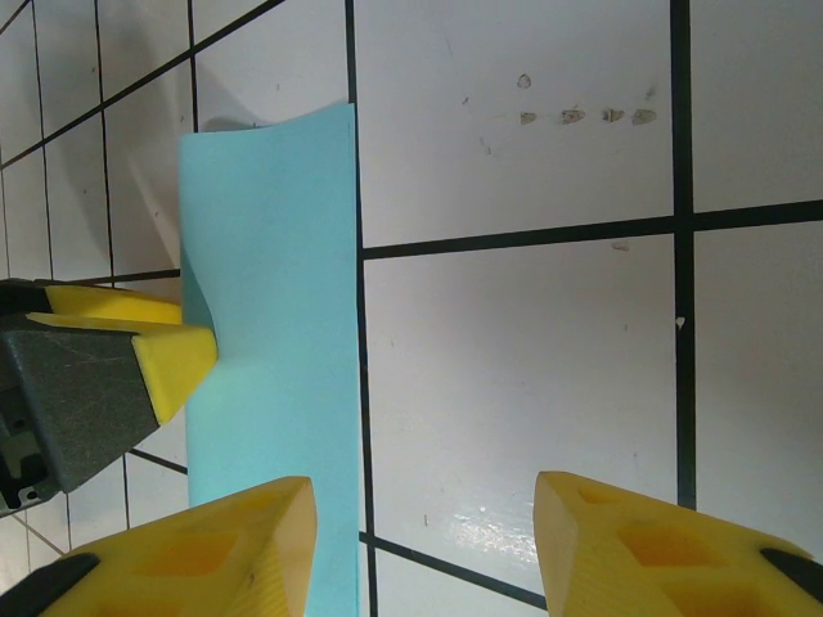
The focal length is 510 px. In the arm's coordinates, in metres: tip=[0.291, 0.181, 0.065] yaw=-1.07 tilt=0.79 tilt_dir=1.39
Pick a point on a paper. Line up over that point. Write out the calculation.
Paper: at (277, 321)
Going straight down, the gripper lands at: (546, 440)
Offset right in the picture ~ -0.112 m
Offset up in the picture ~ 0.033 m
Picture right, in the arm's axes = (cos(yaw), sin(yaw)) = (cos(-1.07), sin(-1.07)) = (0.480, -0.877)
Picture up, in the arm's axes = (-sin(yaw), cos(yaw)) = (0.877, 0.480)
Move = offset right * picture right + offset up * picture up = -0.112 * (0.480, -0.877) + 0.033 * (0.877, 0.480) = (-0.025, 0.114) m
Goal = tip + move = (0.291, 0.181) + (-0.025, 0.114) = (0.266, 0.295) m
Distance to move = sqrt((-0.025)**2 + 0.114**2) = 0.117 m
Already lined up (within 0.02 m)? 0.117 >= 0.02, so no
